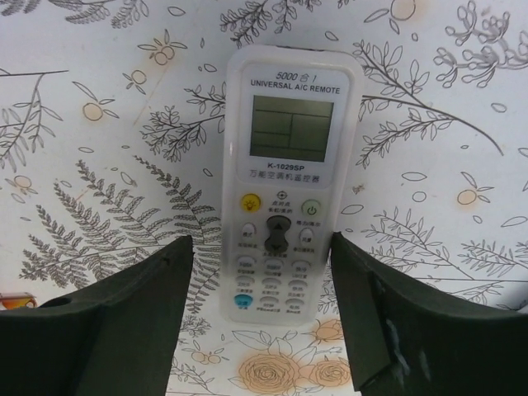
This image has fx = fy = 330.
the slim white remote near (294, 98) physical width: 5 centimeters.
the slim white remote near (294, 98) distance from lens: 12 centimeters.
